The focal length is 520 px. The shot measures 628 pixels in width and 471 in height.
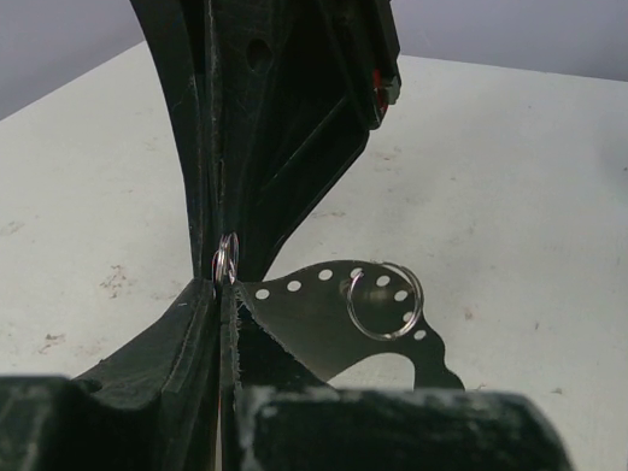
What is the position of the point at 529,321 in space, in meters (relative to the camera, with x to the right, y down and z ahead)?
(0.143, 0.058, 0.376)

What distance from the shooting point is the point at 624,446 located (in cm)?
30.9

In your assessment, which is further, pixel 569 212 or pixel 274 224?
pixel 569 212

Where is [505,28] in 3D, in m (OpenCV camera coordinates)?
(0.247, -0.272, 0.722)

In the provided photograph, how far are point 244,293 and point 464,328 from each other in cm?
27.5

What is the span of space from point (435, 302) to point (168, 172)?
29.5 cm

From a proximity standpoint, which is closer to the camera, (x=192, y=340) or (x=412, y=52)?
(x=192, y=340)

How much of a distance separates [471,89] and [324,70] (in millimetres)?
525

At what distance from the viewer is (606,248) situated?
0.432m

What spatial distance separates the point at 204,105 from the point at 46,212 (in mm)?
391

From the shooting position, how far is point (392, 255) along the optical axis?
16.75 inches

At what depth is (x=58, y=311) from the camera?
1.238 ft

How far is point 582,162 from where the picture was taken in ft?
1.719

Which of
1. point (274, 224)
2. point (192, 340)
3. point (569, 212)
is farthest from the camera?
point (569, 212)

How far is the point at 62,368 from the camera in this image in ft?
1.112

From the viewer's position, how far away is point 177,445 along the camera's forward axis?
71 millimetres

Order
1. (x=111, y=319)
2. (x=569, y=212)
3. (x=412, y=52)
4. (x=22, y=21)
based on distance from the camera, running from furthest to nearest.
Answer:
(x=412, y=52), (x=22, y=21), (x=569, y=212), (x=111, y=319)

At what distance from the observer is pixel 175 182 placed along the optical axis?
51.1cm

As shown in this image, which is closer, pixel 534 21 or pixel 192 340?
pixel 192 340

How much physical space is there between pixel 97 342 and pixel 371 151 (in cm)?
32.9

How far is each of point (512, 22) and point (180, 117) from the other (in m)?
0.670

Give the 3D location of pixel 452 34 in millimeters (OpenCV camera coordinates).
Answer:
(188, -279, 752)

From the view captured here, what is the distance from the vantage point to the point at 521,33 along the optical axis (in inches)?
28.30
